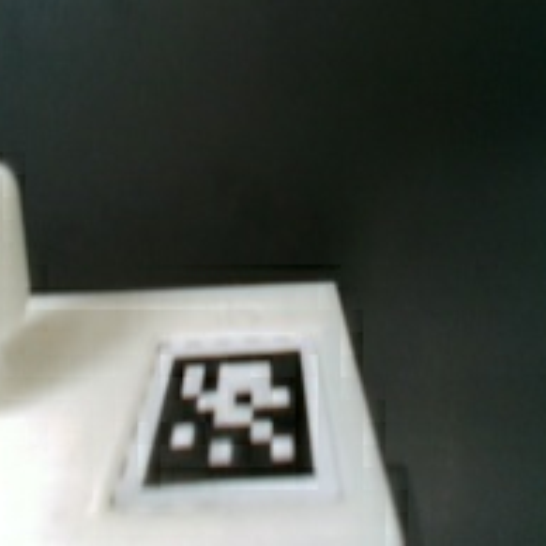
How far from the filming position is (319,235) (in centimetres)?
10.7

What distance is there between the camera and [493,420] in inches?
4.52

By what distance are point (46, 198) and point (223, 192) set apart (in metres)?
0.041

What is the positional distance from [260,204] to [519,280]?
6.5 cm

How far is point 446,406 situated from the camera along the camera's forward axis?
0.374 feet

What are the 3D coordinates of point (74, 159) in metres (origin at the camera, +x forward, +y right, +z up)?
(0.104, -0.046, 0.015)

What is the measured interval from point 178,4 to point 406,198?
5.8cm

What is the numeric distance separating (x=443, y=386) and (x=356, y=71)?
0.165ft

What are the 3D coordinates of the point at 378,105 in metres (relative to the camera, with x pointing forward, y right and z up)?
(0.103, 0.024, 0.022)

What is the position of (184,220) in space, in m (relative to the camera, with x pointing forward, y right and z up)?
(0.106, -0.021, 0.007)

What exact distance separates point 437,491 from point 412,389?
0.018 metres

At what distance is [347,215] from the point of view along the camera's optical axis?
4.19 inches

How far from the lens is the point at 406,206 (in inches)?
4.18

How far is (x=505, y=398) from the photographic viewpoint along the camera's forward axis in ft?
0.374

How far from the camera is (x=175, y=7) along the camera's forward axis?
0.099 m

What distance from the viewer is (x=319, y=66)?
0.331 feet

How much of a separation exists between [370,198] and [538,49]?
1.67 inches

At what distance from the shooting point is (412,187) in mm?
106
